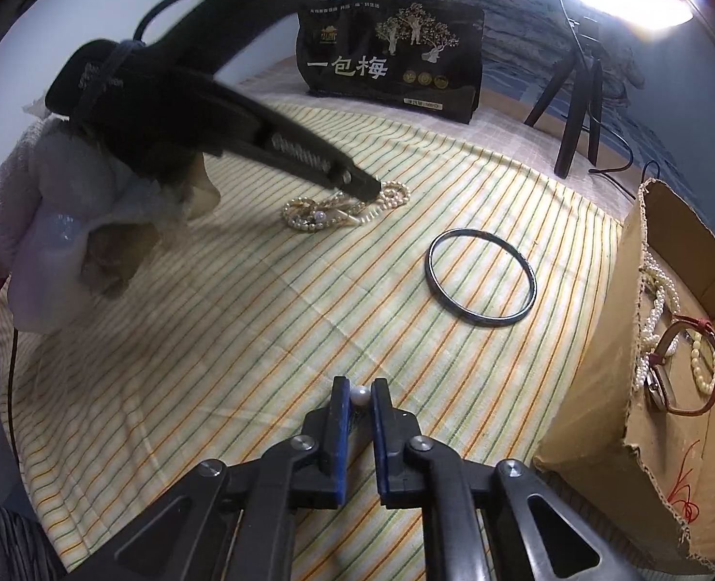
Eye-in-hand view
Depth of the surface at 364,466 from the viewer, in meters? Close to 0.109 meters.
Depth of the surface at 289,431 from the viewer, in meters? Close to 0.118 meters.
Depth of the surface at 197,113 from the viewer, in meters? Close to 0.071 meters.
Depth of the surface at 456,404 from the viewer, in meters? Close to 0.122 meters.
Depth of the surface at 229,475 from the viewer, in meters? Close to 0.062 meters.
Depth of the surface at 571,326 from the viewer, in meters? Close to 0.140 meters.
